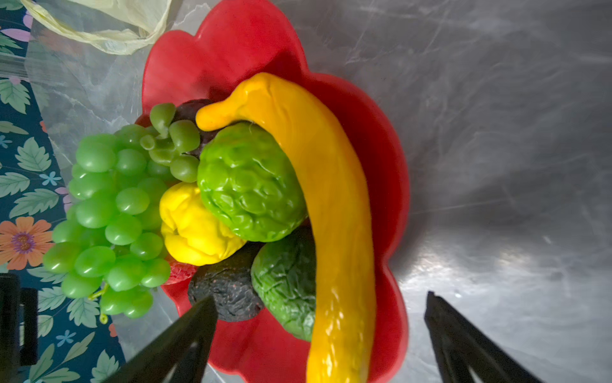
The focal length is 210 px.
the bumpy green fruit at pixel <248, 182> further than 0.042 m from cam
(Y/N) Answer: Y.
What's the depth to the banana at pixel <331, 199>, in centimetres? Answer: About 8.7 cm.
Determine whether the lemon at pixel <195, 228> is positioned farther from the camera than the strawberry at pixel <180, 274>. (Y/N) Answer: N.
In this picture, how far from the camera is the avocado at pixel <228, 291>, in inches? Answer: About 5.3 in.
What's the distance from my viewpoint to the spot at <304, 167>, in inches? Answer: About 3.6 in.
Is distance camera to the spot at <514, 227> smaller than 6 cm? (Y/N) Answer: N.
